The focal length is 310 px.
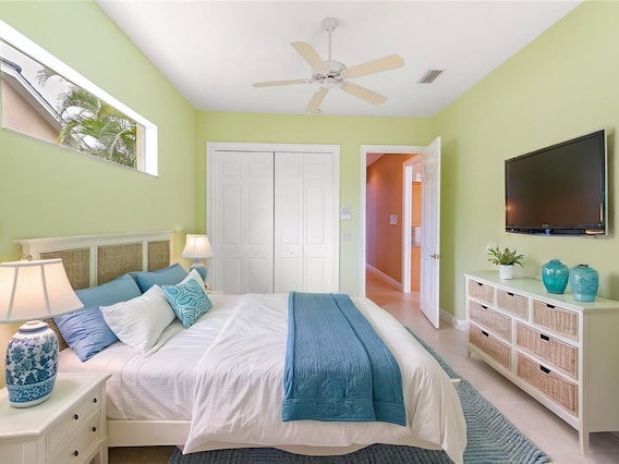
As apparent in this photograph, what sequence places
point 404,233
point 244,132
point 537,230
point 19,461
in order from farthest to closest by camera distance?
point 404,233 > point 244,132 > point 537,230 > point 19,461

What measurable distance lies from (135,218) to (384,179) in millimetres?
5629

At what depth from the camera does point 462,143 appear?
362 centimetres

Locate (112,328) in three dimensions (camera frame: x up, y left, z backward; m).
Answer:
(-0.54, 1.11, -1.76)

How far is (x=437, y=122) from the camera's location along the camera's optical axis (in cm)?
423

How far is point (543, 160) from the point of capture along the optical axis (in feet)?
7.68

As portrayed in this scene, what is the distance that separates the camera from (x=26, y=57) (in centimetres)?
175

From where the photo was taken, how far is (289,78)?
323 cm

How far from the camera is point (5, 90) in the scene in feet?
5.25

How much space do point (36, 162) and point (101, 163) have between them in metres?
0.56

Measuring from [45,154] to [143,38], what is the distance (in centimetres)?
140

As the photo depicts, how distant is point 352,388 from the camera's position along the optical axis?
4.80 feet

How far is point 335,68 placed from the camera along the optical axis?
222 cm

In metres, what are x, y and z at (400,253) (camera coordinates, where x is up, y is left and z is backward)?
(-0.43, -1.84, -6.22)

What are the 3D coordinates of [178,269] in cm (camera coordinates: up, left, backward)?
(-35, 123, -291)

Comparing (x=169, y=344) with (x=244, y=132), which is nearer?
(x=169, y=344)

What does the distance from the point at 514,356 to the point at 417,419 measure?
127cm

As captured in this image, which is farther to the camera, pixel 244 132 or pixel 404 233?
pixel 404 233

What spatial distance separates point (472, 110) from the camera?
11.2 feet

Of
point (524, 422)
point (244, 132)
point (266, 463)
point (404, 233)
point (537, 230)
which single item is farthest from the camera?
point (404, 233)

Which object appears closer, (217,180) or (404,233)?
(217,180)

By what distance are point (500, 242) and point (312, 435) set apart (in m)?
2.53

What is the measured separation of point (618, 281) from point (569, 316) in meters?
0.42
